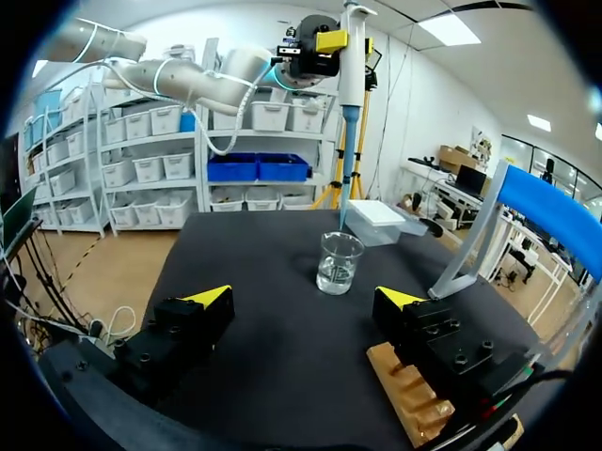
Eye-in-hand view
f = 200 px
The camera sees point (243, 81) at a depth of 31.4 cm.
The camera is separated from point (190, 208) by 168.9 cm.
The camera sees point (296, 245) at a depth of 41.5 cm.
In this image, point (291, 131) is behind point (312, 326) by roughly 131.4 cm.
